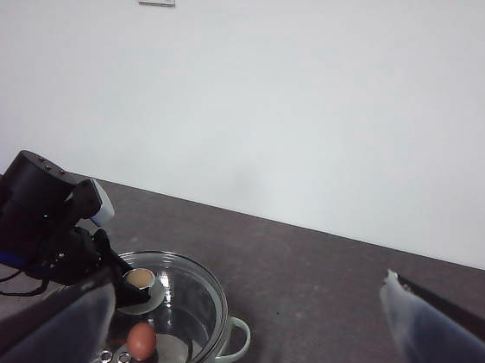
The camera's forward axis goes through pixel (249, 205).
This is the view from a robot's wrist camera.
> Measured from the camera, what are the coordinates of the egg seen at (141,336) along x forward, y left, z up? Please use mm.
(536, 147, -180)
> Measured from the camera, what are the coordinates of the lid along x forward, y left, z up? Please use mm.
(615, 95, -179)
